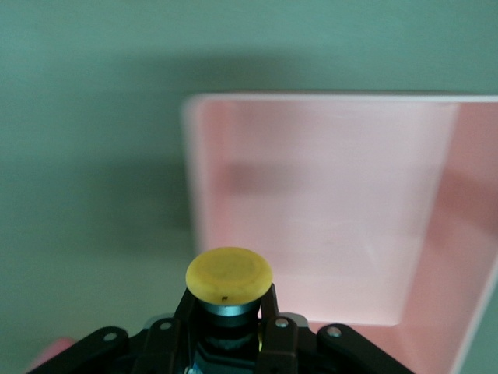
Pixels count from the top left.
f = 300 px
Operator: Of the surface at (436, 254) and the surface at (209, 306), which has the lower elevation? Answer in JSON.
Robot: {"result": "surface at (436, 254)"}
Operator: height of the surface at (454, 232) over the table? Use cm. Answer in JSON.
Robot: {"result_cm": 4.1}
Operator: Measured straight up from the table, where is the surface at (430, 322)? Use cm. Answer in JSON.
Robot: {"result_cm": 5.1}
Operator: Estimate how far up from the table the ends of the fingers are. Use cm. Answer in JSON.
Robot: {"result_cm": 18.5}
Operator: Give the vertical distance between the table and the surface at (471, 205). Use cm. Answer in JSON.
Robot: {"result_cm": 5.0}
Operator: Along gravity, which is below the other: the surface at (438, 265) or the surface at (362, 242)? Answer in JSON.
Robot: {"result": "surface at (362, 242)"}
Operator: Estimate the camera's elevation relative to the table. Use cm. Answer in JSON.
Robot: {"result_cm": 30.7}
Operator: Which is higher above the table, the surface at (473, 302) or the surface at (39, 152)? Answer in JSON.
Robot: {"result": "surface at (473, 302)"}
